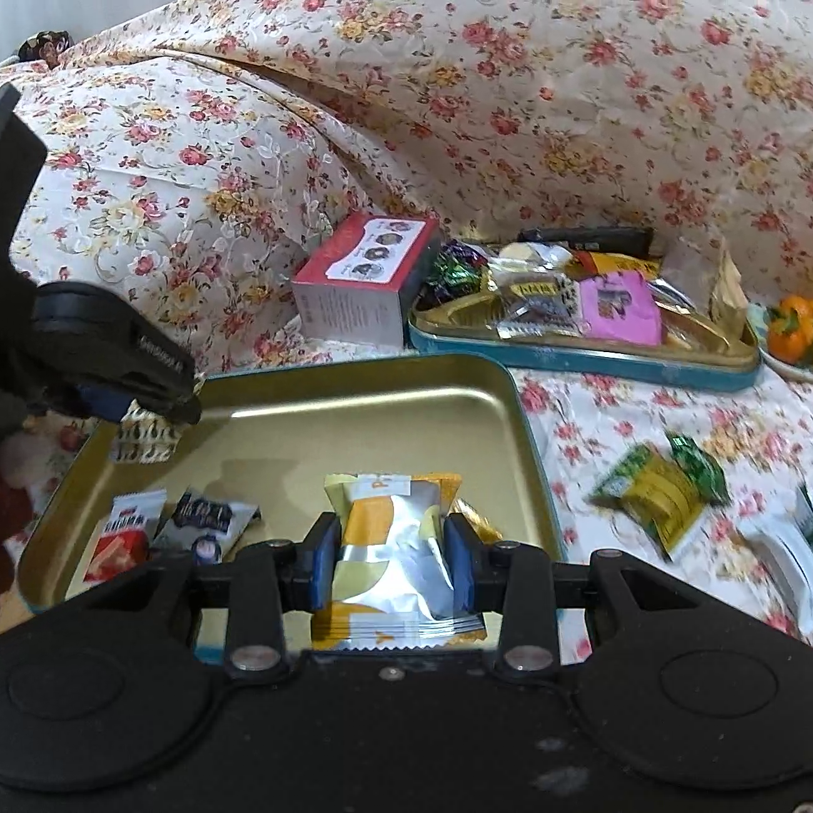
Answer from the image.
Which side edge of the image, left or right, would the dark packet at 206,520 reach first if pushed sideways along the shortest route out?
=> left
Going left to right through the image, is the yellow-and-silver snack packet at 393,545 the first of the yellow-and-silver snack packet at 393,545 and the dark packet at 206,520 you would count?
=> no
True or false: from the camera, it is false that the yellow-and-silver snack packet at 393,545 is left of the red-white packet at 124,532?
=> true
